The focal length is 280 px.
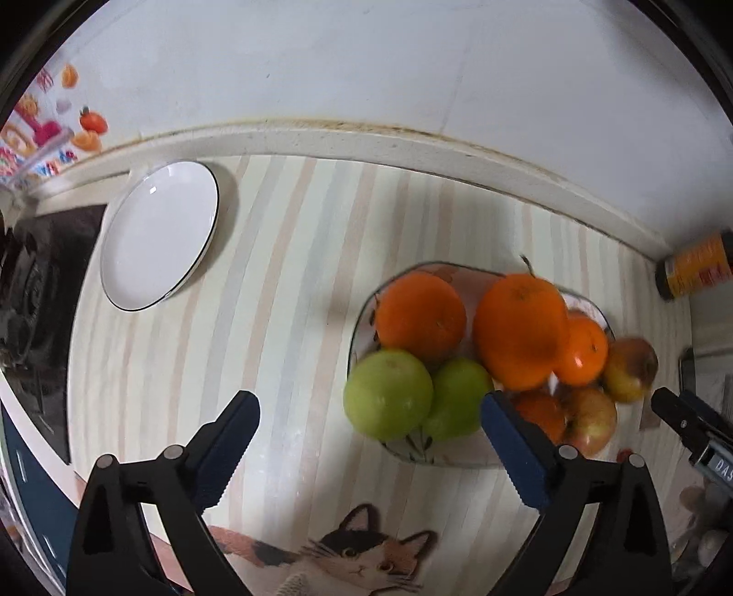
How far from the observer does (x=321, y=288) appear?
0.781 ft

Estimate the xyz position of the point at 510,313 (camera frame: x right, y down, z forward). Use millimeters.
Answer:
(92, 1, 167)

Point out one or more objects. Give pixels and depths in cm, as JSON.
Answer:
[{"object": "white plate", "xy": [156, 237], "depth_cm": 23.8}, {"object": "heaped fruit bowl", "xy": [407, 451], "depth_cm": 19.0}]

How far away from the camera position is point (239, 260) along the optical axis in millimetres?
241

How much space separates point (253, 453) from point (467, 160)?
33.6 centimetres

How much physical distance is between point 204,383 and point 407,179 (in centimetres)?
27.8

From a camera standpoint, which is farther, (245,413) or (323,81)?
(323,81)

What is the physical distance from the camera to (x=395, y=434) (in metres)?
0.155

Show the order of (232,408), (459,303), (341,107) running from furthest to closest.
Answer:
1. (341,107)
2. (459,303)
3. (232,408)

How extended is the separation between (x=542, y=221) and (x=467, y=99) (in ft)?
0.525

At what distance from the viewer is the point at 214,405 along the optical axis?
215mm

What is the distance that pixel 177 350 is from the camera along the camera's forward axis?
0.223 meters

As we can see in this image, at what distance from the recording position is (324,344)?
9.01 inches

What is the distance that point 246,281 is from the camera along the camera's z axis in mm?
237

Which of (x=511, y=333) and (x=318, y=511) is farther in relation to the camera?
(x=318, y=511)

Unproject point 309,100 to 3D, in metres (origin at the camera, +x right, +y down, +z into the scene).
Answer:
(-0.054, -0.192, 0.199)

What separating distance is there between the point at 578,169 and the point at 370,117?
0.712 ft

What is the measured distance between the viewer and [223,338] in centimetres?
22.7
